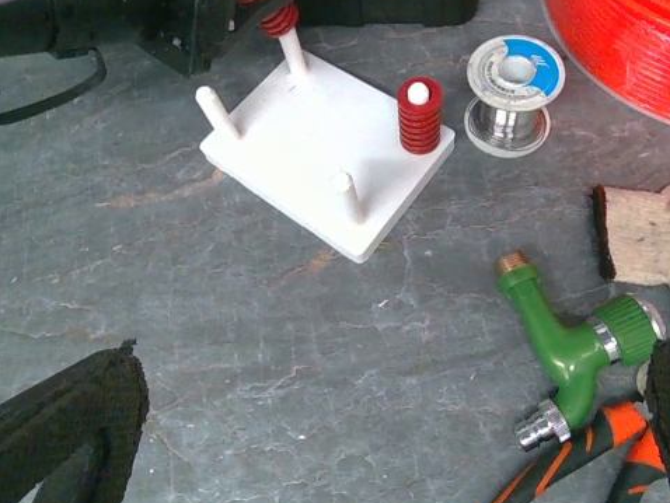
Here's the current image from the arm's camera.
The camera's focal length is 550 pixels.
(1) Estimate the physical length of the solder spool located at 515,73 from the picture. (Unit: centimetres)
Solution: 8.8 cm
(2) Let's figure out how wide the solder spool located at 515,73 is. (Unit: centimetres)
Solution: 5.1 cm
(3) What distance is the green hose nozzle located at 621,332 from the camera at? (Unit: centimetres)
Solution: 30.6 cm
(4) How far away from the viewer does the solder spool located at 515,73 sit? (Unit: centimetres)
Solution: 36.6 cm
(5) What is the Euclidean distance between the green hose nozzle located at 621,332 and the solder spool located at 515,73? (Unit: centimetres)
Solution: 17.5 cm
